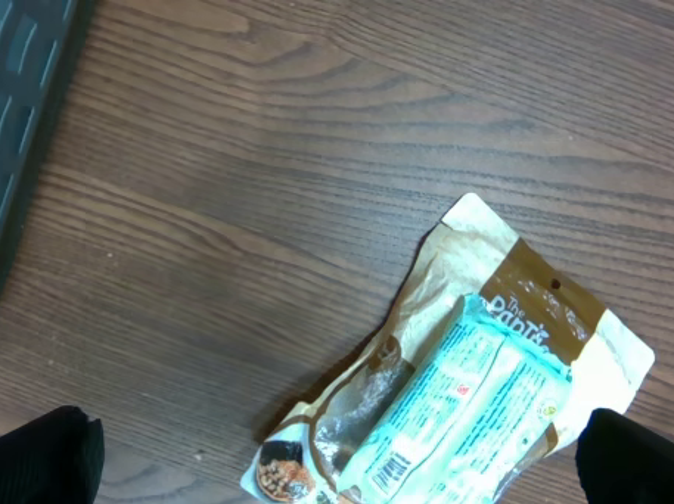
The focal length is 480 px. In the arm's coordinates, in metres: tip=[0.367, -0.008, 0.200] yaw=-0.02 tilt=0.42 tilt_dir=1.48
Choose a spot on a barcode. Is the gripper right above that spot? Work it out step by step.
Barcode: at (391, 472)
Going straight down, the gripper lands at: (312, 307)
Error right in the picture ≈ 0.042 m
Error up in the picture ≈ -0.082 m
Picture right, in the arm's axes = (cos(yaw), sin(yaw)) = (cos(-0.02), sin(-0.02)) = (1.000, -0.020)
Picture up, in the arm's axes = (-sin(yaw), cos(yaw)) = (0.020, 1.000)
Move = error right × picture right + error up × picture up = 0.042 × (1.000, -0.020) + (-0.082) × (0.020, 1.000) = (0.040, -0.083) m
New position = tip + move = (0.367, -0.008) + (0.040, -0.083) = (0.407, -0.091) m
Distance to move = √(0.040² + (-0.083)²) = 0.092 m
Lined up (within 0.02 m)? 0.092 ≥ 0.02, so no
